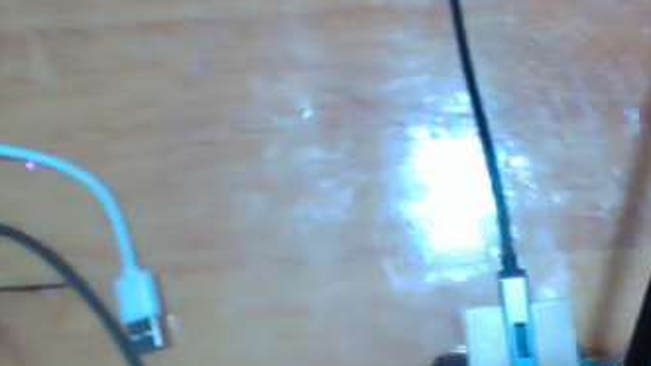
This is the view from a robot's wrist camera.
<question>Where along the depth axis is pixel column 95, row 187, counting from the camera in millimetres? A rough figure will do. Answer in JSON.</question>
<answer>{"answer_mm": 366}</answer>
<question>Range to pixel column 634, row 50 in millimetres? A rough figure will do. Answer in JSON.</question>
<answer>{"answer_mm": 338}</answer>
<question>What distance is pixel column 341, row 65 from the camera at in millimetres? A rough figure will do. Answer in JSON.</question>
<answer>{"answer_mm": 358}</answer>
